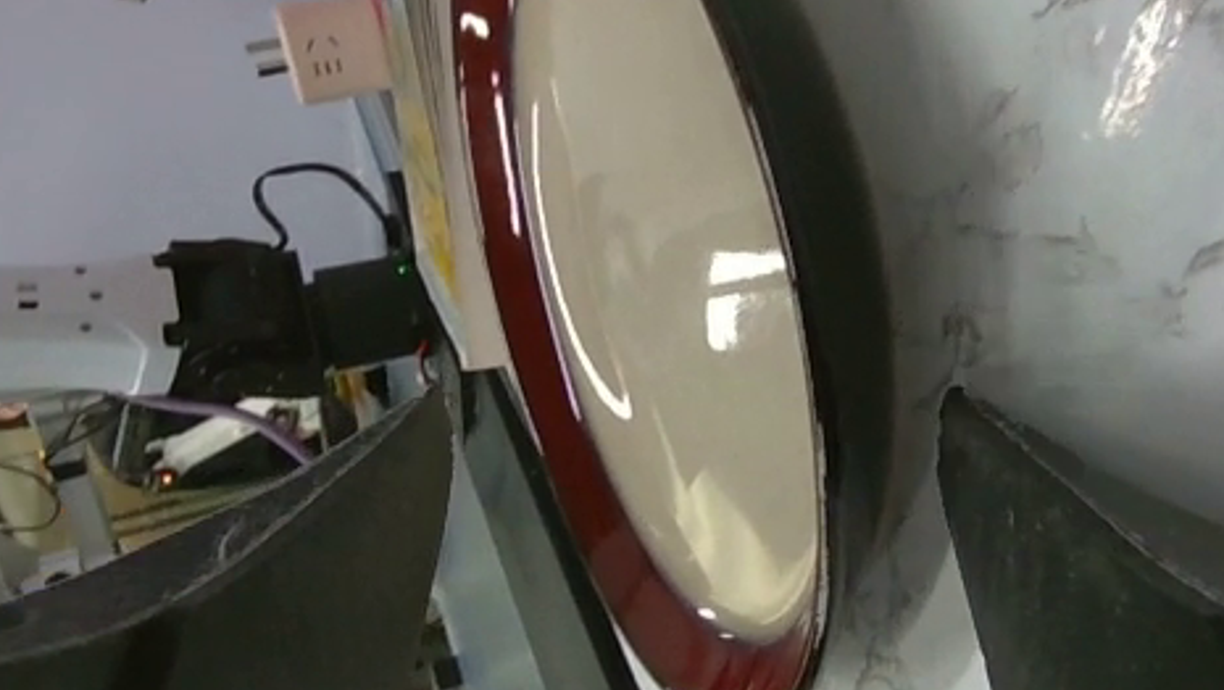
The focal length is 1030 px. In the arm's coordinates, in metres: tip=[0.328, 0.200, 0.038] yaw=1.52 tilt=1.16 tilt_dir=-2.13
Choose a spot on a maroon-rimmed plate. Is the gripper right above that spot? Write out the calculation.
Maroon-rimmed plate: at (675, 204)
Spot straight below the gripper: (882, 374)
Offset right in the picture ≈ -0.075 m
Offset up in the picture ≈ 0.005 m
Picture right, in the arm's axes = (cos(yaw), sin(yaw)) = (cos(1.52), sin(1.52)) = (0.051, 0.999)
Picture up, in the arm's axes = (-sin(yaw), cos(yaw)) = (-0.999, 0.051)
Move = offset right × picture right + offset up × picture up = -0.075 × (0.051, 0.999) + 0.005 × (-0.999, 0.051) = (-0.009, -0.075) m
Target = tip + move = (0.328, 0.200) + (-0.009, -0.075) = (0.319, 0.125) m
Length of the move = √((-0.009)² + (-0.075)²) = 0.076 m
Lined up (within 0.02 m)? 0.076 ≥ 0.02, so no
